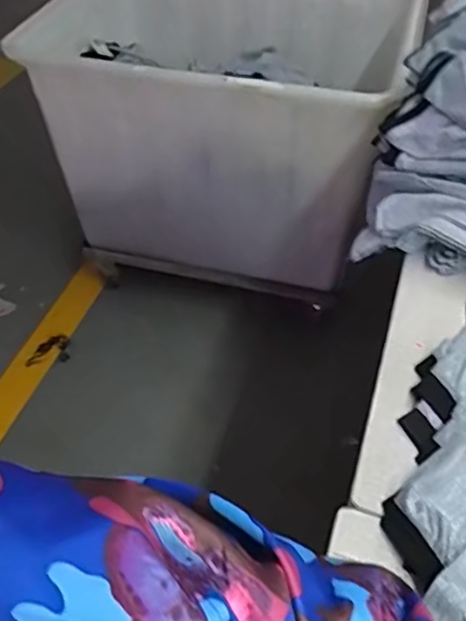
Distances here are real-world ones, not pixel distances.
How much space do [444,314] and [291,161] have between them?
0.75m

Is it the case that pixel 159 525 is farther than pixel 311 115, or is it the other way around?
pixel 311 115

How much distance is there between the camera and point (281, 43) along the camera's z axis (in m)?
1.88

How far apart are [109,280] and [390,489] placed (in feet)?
4.78

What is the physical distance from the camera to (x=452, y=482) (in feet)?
1.65

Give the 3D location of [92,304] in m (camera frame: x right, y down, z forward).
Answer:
(-0.435, -0.020, 1.870)

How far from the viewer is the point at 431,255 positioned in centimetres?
73.5

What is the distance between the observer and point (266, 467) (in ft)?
5.11

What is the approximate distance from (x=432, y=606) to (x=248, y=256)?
4.064 ft

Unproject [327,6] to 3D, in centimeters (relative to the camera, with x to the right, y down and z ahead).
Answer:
(27.6, -89.2, 173.7)

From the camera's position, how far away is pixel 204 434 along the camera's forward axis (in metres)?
1.61

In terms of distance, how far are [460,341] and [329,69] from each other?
5.125 feet

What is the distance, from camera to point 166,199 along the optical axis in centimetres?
154.3

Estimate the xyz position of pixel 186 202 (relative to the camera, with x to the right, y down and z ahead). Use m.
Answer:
(-0.119, -0.280, 1.547)

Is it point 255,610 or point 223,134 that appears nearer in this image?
point 255,610

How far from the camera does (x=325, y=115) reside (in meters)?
1.21

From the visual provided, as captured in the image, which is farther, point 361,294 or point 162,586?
point 361,294

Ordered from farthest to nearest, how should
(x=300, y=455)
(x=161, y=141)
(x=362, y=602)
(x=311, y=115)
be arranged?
(x=300, y=455)
(x=161, y=141)
(x=311, y=115)
(x=362, y=602)

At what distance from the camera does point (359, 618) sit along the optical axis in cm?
24.4

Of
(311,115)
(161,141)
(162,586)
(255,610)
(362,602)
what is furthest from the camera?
(161,141)

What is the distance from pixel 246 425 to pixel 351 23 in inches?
47.94

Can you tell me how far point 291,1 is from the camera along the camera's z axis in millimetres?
1734

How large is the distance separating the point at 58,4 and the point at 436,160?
113.3 centimetres
